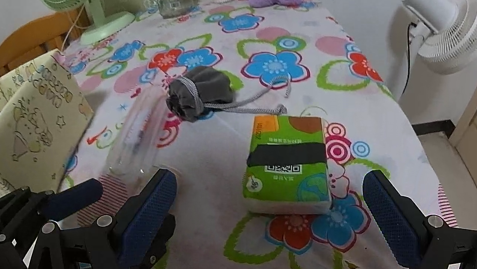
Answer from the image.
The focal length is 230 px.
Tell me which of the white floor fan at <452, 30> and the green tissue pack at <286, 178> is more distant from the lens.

the white floor fan

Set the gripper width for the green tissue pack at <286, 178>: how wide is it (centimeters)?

5.1 cm

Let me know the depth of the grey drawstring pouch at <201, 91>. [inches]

7.7 in

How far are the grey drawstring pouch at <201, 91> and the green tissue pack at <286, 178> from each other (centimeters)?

10.9 cm

